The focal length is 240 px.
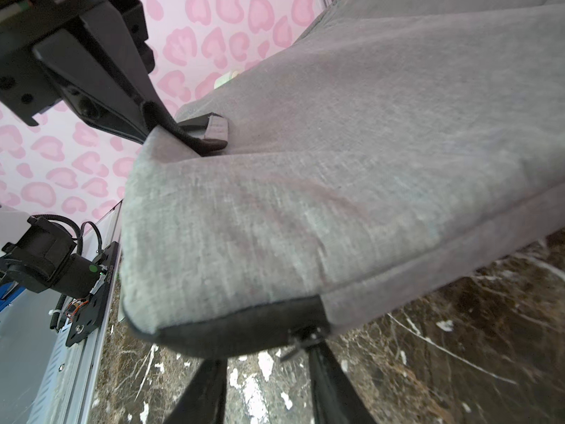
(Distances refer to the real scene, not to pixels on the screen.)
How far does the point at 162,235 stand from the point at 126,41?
130 mm

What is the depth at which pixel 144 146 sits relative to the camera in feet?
0.376

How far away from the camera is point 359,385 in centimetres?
16.5

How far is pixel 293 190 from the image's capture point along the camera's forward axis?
0.080 m

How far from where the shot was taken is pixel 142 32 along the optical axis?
172mm

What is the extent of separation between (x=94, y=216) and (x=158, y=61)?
45.4cm

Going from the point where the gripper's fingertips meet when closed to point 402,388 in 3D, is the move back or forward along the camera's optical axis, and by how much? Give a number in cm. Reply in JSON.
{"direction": "forward", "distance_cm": 6.0}

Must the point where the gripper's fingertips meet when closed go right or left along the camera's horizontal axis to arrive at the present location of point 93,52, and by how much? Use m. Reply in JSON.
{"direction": "left", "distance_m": 0.103}

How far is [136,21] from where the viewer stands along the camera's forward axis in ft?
0.526

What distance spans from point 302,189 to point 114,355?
37.6cm

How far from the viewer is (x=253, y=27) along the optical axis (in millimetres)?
612

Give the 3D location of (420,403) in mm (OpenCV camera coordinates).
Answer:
(81, 106, 147)

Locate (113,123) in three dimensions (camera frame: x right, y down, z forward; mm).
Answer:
(-116, -56, 154)

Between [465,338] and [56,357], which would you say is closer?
[465,338]

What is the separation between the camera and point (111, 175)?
63.9cm

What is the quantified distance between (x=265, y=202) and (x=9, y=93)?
0.514ft

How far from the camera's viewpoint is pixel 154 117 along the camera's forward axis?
139mm

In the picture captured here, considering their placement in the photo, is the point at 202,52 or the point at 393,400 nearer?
the point at 393,400

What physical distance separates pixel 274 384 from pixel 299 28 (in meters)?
0.758

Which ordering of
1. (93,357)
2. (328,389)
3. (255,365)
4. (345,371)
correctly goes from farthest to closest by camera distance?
1. (93,357)
2. (255,365)
3. (345,371)
4. (328,389)

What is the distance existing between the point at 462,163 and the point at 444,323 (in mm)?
124

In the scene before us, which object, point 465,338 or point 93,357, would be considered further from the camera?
point 93,357

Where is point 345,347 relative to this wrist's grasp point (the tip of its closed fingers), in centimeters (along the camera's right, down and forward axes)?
(5.3, 4.4, 8.7)

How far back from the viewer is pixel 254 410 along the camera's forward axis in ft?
0.611

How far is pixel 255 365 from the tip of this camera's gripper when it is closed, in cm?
13.5

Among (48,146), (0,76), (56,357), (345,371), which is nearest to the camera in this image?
(0,76)

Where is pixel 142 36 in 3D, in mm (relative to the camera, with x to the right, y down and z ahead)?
(-107, -124, 173)
